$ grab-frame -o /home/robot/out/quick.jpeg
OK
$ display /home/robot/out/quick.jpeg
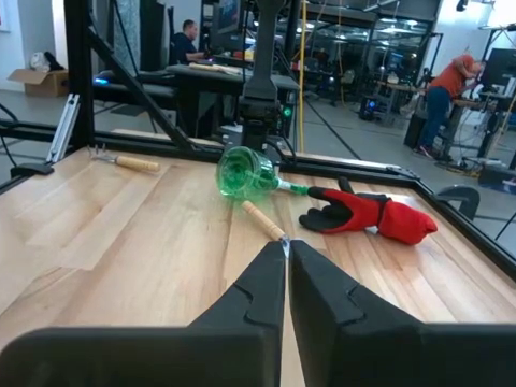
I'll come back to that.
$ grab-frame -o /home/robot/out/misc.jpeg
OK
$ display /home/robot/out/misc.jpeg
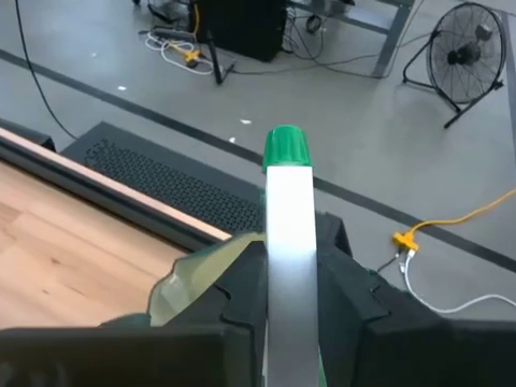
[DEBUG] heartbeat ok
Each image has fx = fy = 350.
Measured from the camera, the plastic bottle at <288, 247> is 96 mm away.
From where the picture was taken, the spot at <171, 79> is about 2122 mm away.
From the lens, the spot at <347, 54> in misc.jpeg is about 2599 mm away.
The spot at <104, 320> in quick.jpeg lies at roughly 307 mm from the camera.
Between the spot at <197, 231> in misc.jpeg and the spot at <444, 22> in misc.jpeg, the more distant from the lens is the spot at <444, 22> in misc.jpeg.
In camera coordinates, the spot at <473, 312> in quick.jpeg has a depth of 391 mm.
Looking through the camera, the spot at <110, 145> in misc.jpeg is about 657 mm away.
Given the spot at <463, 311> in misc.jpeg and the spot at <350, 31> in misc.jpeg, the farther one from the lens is the spot at <350, 31> in misc.jpeg.
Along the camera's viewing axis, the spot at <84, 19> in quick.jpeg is 650 mm out.
